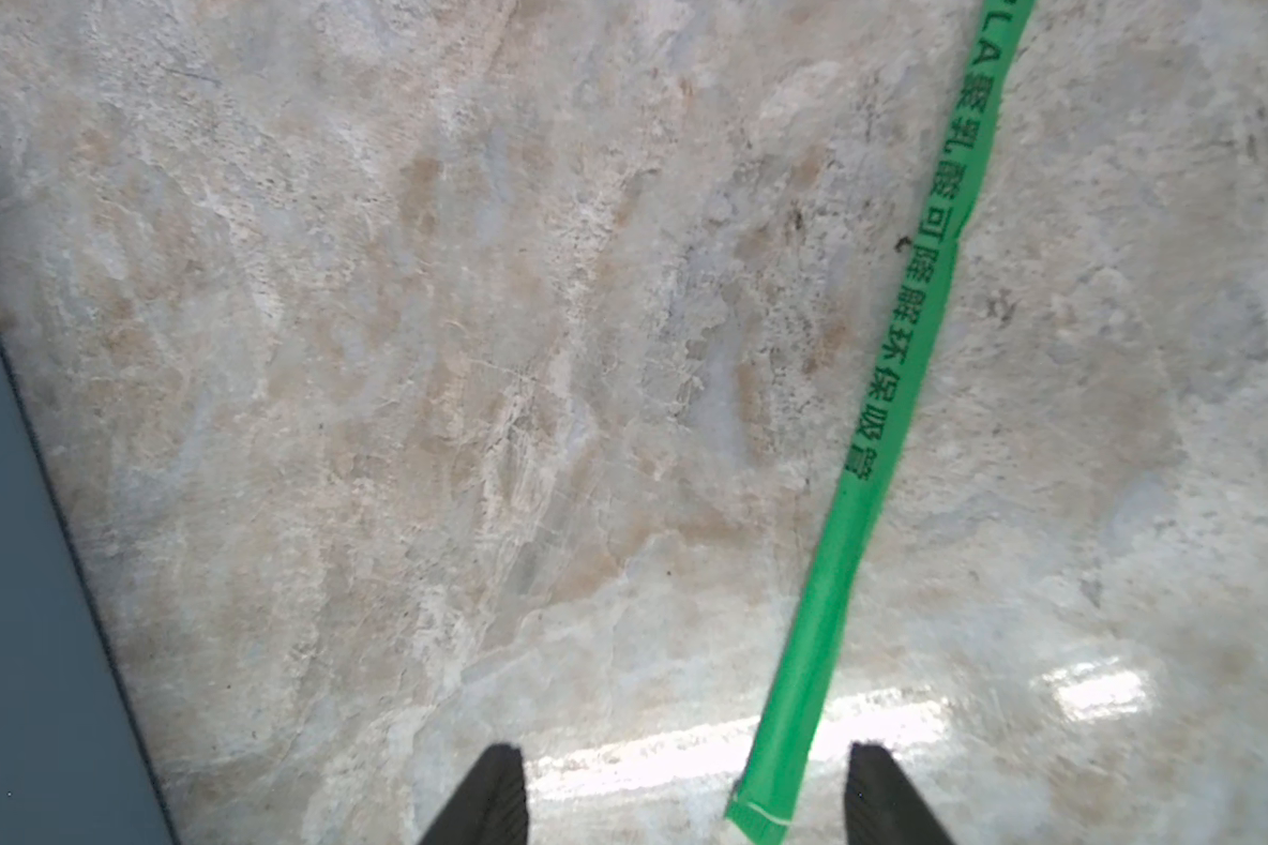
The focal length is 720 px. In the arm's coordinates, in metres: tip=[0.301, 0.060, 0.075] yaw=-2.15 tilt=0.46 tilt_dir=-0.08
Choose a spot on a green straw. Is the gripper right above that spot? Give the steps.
Green straw: pixel (905, 349)
Where the gripper would land: (773, 605)
Error right in the picture ≈ 0.027 m
Error up in the picture ≈ 0.052 m
Picture right, in the arm's axes = (cos(yaw), sin(yaw)) = (cos(-2.15), sin(-2.15)) = (-0.547, -0.837)
Picture up, in the arm's axes = (-sin(yaw), cos(yaw)) = (0.837, -0.547)
Move = error right × picture right + error up × picture up = 0.027 × (-0.547, -0.837) + 0.052 × (0.837, -0.547) = (0.029, -0.051) m
Goal = tip + move = (0.301, 0.060) + (0.029, -0.051) = (0.330, 0.009) m
Distance to move = √(0.029² + (-0.051)²) = 0.059 m
Lined up (within 0.02 m)? 0.059 ≥ 0.02, so no
